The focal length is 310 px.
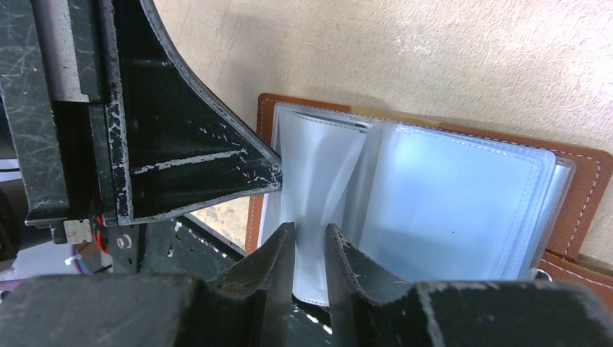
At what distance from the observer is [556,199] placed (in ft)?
0.36

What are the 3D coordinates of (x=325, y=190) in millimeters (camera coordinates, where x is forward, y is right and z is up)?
(145, 6, -6)

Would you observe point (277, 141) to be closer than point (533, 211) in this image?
No

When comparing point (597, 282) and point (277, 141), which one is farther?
point (277, 141)

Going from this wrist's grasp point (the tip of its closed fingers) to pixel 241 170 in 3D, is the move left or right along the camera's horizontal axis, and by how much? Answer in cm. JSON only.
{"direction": "left", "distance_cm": 3.2}

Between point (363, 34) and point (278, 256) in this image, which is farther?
point (363, 34)

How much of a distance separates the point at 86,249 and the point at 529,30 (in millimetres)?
446

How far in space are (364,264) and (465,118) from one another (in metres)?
0.08

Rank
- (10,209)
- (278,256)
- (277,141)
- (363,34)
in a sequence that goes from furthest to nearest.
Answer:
1. (10,209)
2. (277,141)
3. (363,34)
4. (278,256)

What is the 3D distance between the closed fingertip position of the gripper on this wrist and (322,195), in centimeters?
1.9

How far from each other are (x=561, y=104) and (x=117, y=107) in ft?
0.51

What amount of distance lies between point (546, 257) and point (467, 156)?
0.05 m

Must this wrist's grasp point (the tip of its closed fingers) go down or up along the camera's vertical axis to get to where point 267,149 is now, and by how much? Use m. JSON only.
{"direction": "up", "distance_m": 0.040}

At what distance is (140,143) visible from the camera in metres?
0.12

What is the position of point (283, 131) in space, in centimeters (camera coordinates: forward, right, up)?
(16.1, -1.5, 2.4)

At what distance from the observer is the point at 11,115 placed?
0.09 metres

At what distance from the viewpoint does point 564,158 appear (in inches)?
4.40

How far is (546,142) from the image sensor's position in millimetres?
117

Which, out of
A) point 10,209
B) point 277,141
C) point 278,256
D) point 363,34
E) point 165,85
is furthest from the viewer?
point 10,209

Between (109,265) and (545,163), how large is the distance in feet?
1.31

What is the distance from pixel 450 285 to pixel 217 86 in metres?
0.19

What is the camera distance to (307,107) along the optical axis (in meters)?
0.16

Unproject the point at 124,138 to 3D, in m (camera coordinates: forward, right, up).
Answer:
(0.107, -0.064, 0.014)

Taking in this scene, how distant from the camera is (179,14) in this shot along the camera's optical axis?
0.662 feet

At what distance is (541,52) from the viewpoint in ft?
0.37

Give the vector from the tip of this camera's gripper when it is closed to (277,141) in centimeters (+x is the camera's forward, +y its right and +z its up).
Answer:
(2.5, -1.7, 4.6)

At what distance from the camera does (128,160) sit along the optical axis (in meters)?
0.11
